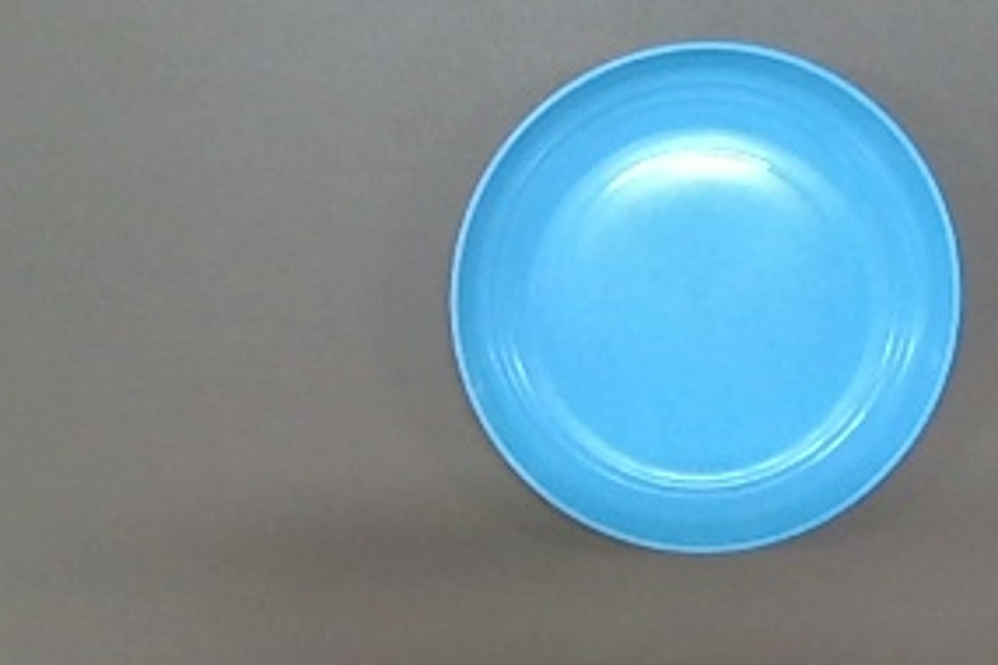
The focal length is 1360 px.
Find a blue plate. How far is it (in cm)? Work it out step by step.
Position in the image: (705, 260)
Edges: (705, 43), (705, 551)
Size in the image = 551 − 43 = 508 px
Real size ≈ 19.6 cm
Distance = focal length × real size ÷ size in the image = 1360 × 19.6 ÷ 508 = 52.5 cm
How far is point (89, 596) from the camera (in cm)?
57.5
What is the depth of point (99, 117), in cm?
53.4
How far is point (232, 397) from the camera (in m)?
0.56
